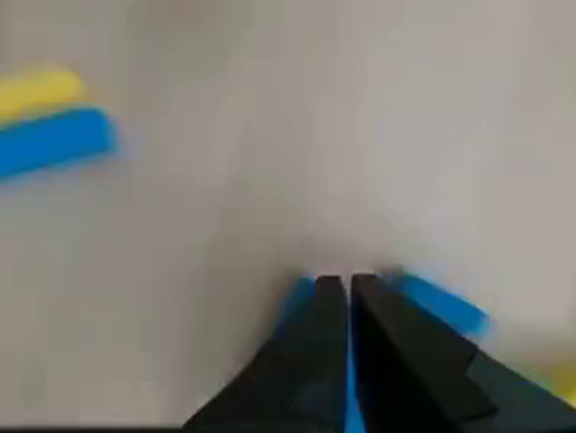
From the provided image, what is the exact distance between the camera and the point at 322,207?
22.3cm

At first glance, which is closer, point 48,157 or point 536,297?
point 48,157

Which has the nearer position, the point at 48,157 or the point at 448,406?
the point at 448,406

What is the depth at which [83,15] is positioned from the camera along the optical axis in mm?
218

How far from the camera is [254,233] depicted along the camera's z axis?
22.2 centimetres

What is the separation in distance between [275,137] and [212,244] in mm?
46

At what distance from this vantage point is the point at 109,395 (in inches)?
8.57

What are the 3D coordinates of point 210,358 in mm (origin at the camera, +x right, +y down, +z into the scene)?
(-29, 52, 220)

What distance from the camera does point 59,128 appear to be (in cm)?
19.4

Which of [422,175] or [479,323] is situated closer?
[479,323]

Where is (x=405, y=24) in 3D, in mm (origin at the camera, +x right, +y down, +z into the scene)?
(45, -73, 226)

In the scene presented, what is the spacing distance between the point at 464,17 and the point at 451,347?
18.3cm

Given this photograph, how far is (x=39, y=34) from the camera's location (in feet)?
0.713

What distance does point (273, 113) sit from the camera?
0.222 m

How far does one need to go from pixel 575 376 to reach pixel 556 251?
0.153ft

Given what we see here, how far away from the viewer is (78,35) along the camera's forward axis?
0.218 m
